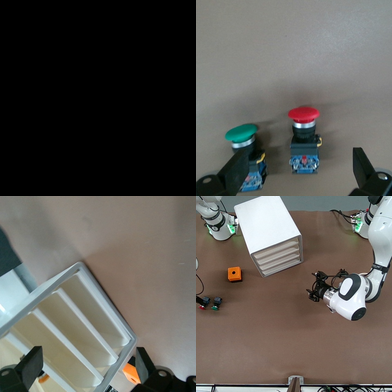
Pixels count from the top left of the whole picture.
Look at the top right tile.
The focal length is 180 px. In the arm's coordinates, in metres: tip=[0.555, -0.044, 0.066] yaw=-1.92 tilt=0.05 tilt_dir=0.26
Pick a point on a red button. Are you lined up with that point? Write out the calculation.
Red button: at (303, 138)
Where the gripper would land: (304, 133)
Gap right in the picture ≈ 0.000 m
Gap up in the picture ≈ -0.008 m
Picture right, in the arm's axes = (cos(yaw), sin(yaw)) = (cos(-1.92), sin(-1.92)) = (-0.342, -0.940)
Picture up, in the arm's axes = (-sin(yaw), cos(yaw)) = (0.940, -0.342)
Move = gap right * picture right + gap up * picture up = 0.000 * (-0.342, -0.940) + (-0.008) * (0.940, -0.342) = (-0.008, 0.003) m
Goal = tip + move = (0.555, -0.044) + (-0.008, 0.003) = (0.547, -0.041) m
Distance to move = sqrt((-0.008)^2 + 0.003^2) = 0.009 m
Lined up (within 0.02 m)? 0.009 < 0.02, so yes
